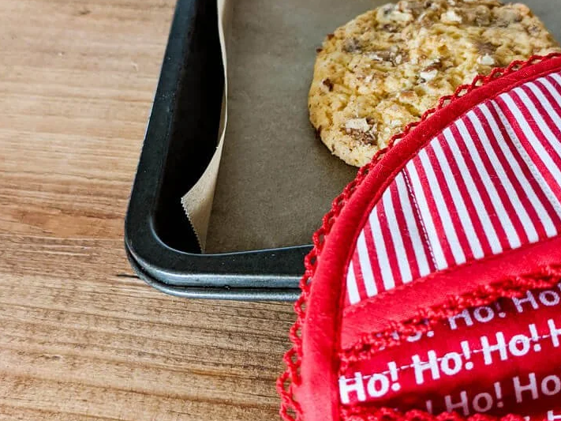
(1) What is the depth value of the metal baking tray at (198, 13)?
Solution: About 16.5 inches
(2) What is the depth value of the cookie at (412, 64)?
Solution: About 16.0 inches
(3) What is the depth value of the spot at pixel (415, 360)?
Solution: About 9.7 inches
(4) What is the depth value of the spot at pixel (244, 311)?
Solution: About 12.4 inches
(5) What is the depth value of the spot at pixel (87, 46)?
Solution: About 17.1 inches
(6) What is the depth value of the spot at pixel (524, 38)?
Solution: About 16.3 inches
